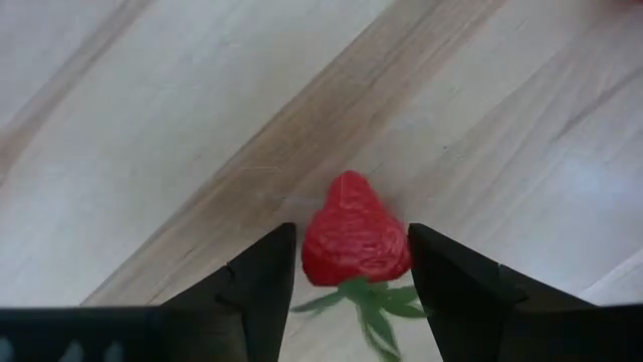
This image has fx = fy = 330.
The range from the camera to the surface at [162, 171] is 8cm.
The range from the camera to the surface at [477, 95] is 9cm.
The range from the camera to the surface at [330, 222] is 8cm.
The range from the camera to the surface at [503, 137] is 9cm.
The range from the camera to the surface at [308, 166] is 9cm.
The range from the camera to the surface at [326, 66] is 8cm.
